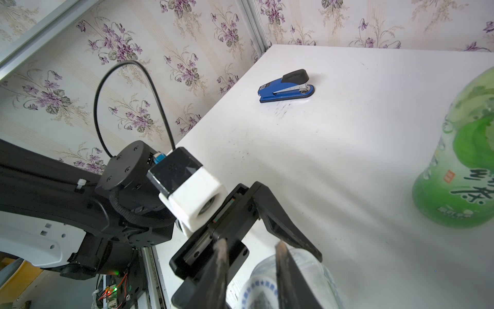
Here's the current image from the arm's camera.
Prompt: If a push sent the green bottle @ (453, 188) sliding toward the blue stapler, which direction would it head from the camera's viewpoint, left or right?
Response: left

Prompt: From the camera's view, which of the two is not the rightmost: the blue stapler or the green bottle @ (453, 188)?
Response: the blue stapler

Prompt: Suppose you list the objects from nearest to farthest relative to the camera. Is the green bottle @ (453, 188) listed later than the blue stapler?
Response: no

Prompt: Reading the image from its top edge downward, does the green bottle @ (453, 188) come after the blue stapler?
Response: yes

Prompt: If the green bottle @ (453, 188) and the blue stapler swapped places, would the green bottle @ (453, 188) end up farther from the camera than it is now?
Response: yes

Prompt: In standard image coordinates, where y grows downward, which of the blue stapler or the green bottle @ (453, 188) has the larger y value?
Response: the green bottle

